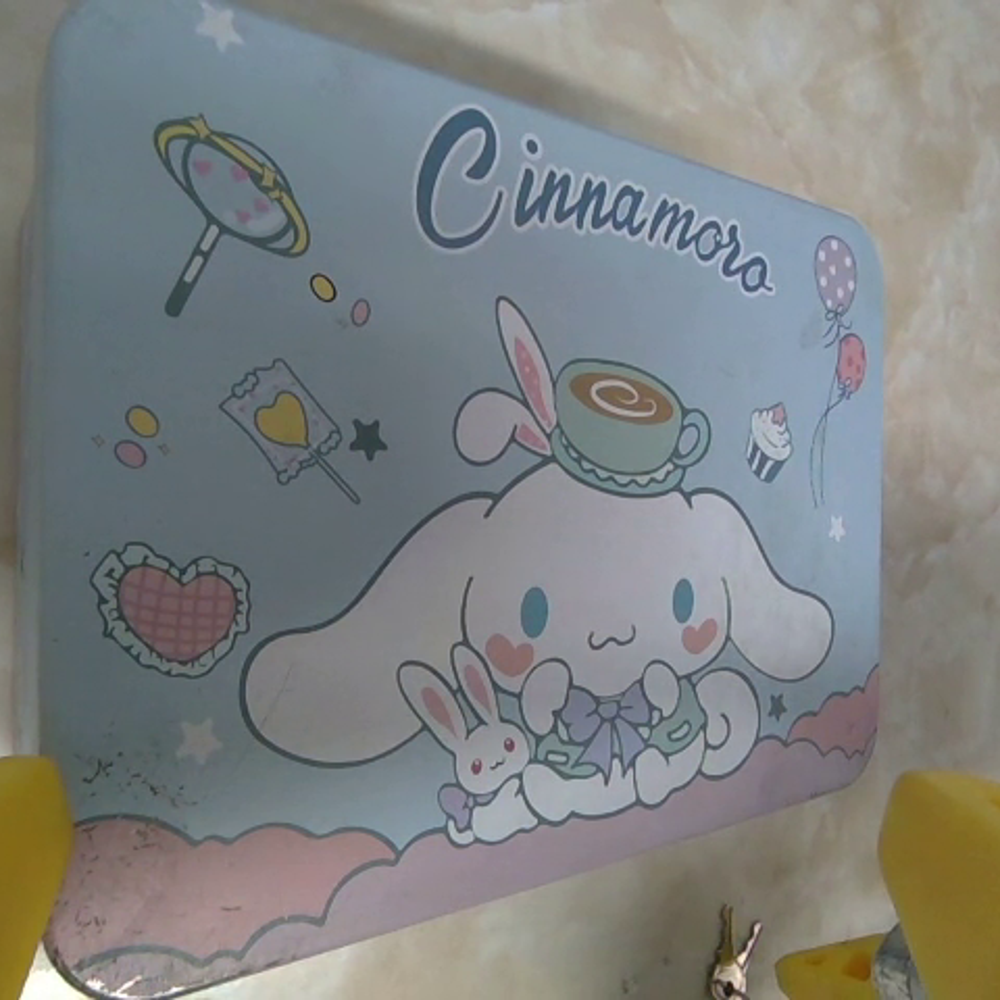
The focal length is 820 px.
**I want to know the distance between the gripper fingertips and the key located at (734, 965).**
Approx. 234mm

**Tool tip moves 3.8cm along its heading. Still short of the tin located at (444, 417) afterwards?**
Yes

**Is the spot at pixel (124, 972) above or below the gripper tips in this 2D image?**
Below

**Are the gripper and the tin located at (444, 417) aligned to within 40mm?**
Yes

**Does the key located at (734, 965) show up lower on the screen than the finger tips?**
Yes

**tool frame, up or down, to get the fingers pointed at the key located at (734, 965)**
Down

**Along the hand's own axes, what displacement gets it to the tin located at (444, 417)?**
Left 5mm, up 29mm and forward 49mm

